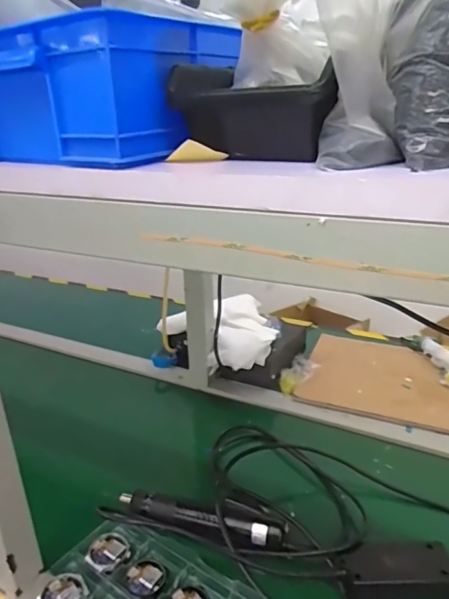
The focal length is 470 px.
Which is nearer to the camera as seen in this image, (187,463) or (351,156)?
(351,156)

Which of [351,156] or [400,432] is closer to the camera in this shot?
[351,156]

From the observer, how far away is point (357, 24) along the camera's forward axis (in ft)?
0.750

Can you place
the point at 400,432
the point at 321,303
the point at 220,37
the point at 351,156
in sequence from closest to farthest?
the point at 351,156, the point at 220,37, the point at 400,432, the point at 321,303

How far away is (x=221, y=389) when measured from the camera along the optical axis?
87.8 centimetres

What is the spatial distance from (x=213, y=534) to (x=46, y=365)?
435mm

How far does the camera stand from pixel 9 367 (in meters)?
0.777

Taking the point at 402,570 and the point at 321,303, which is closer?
the point at 402,570

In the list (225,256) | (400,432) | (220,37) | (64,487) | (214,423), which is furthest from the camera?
(214,423)

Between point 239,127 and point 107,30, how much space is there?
94 mm

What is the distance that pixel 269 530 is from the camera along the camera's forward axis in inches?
21.71

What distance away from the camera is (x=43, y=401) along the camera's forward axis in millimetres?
819

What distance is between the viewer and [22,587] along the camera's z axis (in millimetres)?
495

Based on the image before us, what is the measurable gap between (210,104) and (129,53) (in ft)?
0.188

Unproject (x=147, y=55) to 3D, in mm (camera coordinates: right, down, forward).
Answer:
(-48, -151, 282)

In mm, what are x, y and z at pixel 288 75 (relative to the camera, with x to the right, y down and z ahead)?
(41, -143, 297)

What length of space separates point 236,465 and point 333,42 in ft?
1.757

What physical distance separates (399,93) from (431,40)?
0.027m

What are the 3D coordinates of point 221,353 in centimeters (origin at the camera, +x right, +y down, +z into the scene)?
(-0.6, 9.3, 80.5)

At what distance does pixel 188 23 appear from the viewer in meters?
0.303

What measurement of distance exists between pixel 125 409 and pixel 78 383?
10.6cm

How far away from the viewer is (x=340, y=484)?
2.145 feet

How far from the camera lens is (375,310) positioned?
6.451 ft
